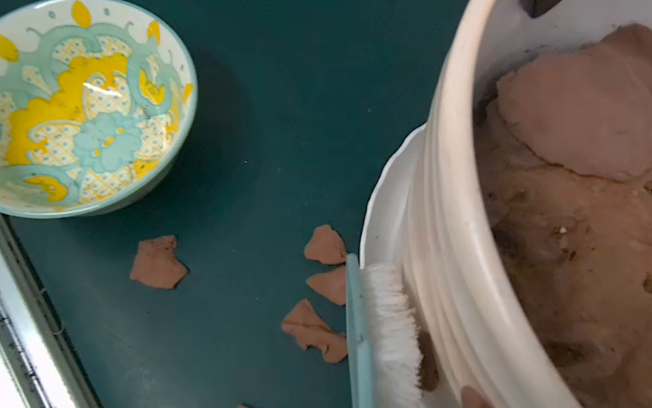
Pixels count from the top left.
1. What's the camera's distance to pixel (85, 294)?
28.1 cm
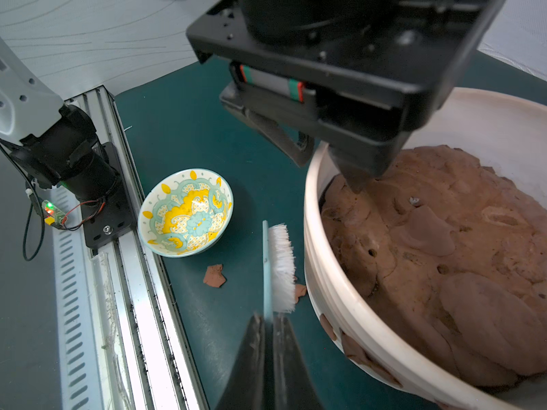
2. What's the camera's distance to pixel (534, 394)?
14.6 cm
